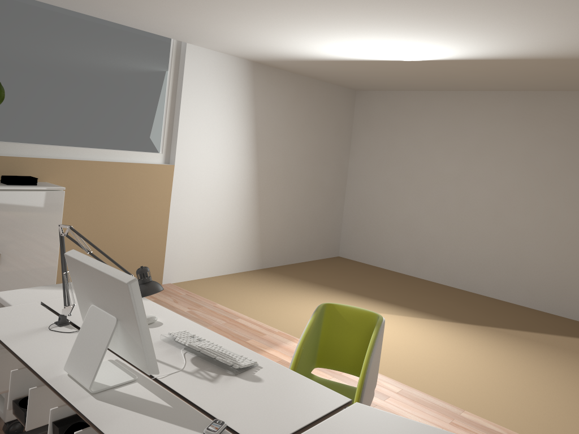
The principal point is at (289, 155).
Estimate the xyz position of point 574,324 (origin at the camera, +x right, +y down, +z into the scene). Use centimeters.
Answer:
(318, 188, 554)

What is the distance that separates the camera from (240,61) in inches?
234

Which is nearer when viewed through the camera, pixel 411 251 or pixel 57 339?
pixel 57 339

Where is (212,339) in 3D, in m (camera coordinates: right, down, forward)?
(-0.36, 0.85, 2.30)

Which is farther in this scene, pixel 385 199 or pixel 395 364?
pixel 385 199

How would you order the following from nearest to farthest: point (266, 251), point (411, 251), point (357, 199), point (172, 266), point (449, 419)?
point (449, 419) → point (172, 266) → point (266, 251) → point (411, 251) → point (357, 199)

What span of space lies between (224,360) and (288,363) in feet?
6.25

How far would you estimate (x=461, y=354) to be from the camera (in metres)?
4.28

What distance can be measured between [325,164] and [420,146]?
1390mm

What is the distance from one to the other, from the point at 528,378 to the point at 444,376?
719mm

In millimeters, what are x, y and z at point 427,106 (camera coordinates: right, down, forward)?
(1947, -693, 7039)

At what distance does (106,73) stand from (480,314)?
471 centimetres

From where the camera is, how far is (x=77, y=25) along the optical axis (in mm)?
4566

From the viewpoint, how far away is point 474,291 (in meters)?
6.46

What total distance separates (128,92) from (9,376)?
3326mm

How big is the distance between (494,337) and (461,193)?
225 centimetres

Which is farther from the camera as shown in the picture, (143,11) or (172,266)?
(172,266)

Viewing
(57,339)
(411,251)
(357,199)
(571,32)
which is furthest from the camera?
(357,199)

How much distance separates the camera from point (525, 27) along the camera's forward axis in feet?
11.5

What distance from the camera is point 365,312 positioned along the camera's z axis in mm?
2592

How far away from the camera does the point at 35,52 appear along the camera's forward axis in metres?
4.32

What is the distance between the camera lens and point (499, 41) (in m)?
3.95

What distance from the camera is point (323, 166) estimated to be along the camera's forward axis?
7356mm
